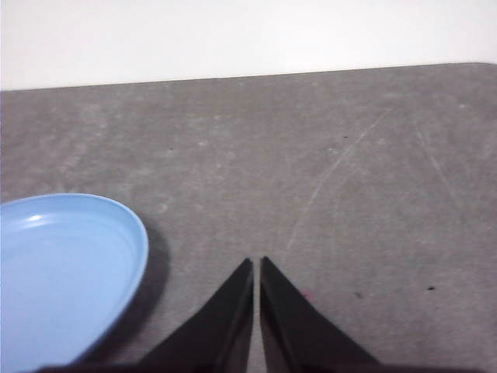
- Give the horizontal offset in the image from the fingertips to the blue plate at <74, 249>.
- 152 millimeters to the left.
